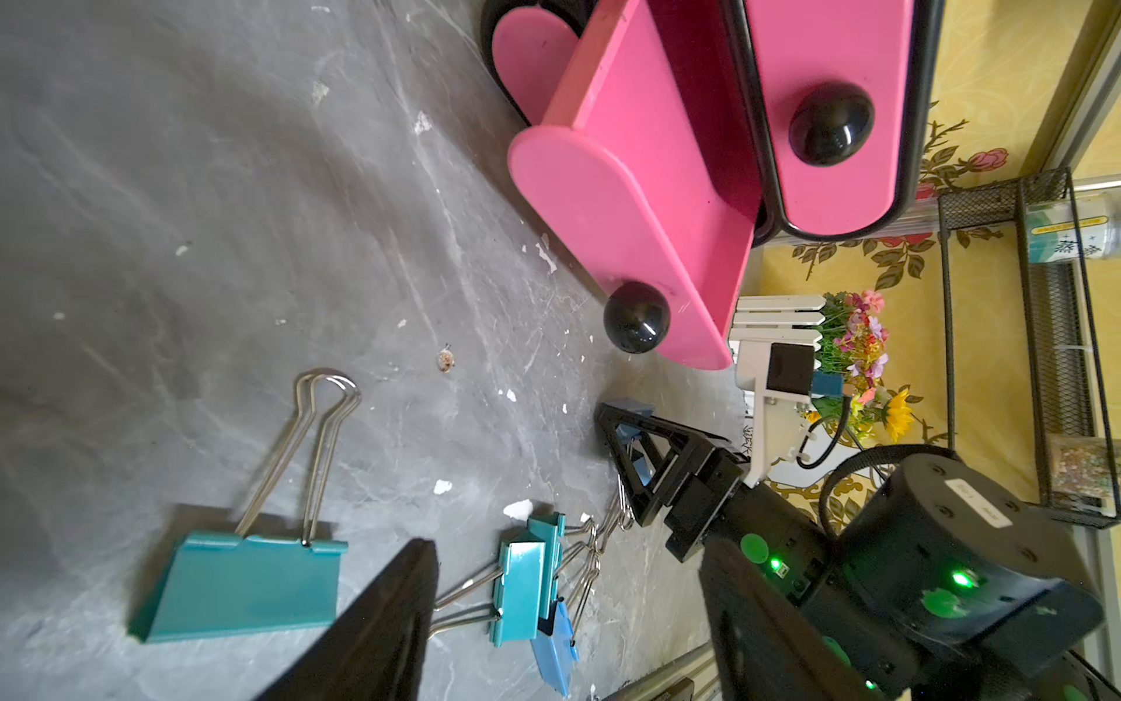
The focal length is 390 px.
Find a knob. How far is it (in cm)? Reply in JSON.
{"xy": [835, 115], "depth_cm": 15.7}
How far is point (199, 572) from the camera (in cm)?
11.5
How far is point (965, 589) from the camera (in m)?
0.158
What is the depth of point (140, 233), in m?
0.112
